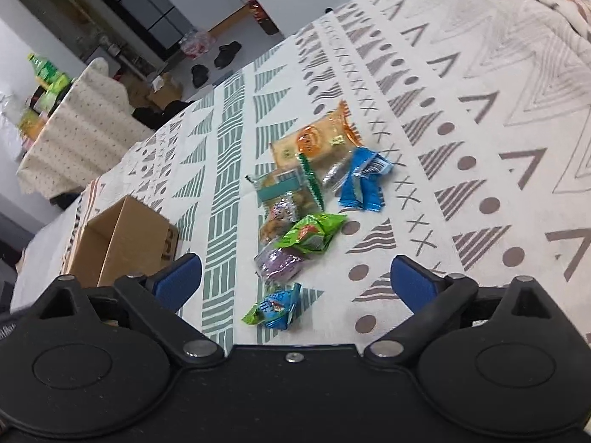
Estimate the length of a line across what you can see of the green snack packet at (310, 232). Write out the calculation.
Real size: about 3.4 cm
Edge pixels: (309, 215), (312, 251)
Size in the image = sqrt((312 - 309)^2 + (251 - 215)^2) = 36 px
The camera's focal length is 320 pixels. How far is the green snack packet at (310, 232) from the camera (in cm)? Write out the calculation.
Distance = focal length * real size / size in the image = 320 * 3.4 / 36 = 30.2 cm
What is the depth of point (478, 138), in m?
0.251
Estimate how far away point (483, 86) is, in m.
0.274
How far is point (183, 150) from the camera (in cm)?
60.9
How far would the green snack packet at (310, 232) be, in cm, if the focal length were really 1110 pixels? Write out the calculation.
Distance = focal length * real size / size in the image = 1110 * 3.4 / 36 = 104.8 cm
